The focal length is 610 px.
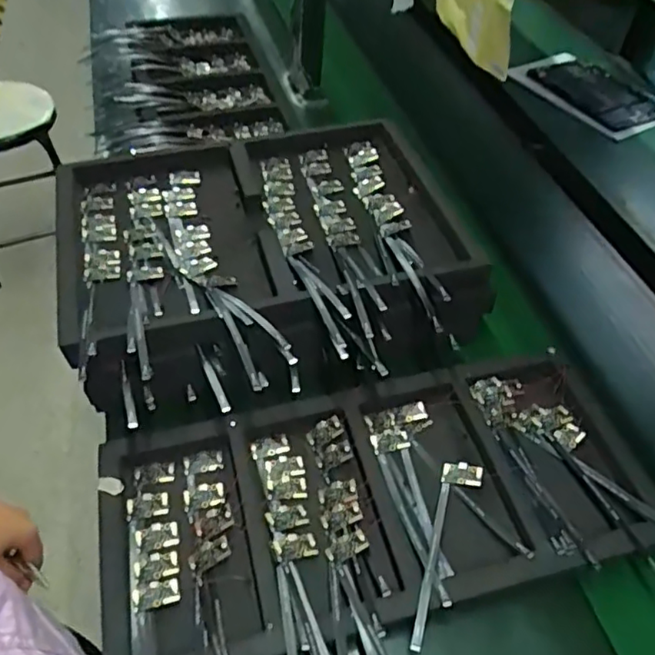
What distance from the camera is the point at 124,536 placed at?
537mm

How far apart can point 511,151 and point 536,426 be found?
2.478 ft

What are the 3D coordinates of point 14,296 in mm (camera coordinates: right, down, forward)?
(-873, -87, 1696)

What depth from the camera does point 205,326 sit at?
0.59m

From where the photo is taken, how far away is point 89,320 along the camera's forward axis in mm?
576

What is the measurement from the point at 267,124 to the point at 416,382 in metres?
0.48

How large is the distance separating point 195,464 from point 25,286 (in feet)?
4.35

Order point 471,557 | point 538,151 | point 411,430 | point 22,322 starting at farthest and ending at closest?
point 22,322 → point 538,151 → point 411,430 → point 471,557

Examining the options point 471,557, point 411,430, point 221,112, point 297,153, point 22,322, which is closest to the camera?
point 471,557

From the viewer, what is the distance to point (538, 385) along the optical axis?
2.157 ft

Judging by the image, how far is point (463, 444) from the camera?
611mm

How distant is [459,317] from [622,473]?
0.773 ft

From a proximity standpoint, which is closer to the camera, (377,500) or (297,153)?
(377,500)

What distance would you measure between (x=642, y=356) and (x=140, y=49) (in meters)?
0.92

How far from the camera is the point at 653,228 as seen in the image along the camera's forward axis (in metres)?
0.96

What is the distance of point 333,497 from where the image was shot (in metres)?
0.56

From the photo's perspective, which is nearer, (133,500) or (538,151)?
(133,500)

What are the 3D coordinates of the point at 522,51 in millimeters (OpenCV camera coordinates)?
(441, -623, 1373)

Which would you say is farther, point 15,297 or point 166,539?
point 15,297

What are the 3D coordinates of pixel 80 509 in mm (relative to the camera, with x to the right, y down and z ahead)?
(-575, 423, 1412)

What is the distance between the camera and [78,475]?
4.751ft

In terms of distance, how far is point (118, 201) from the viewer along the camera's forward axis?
0.72 m

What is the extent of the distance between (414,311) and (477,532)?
23.0 cm
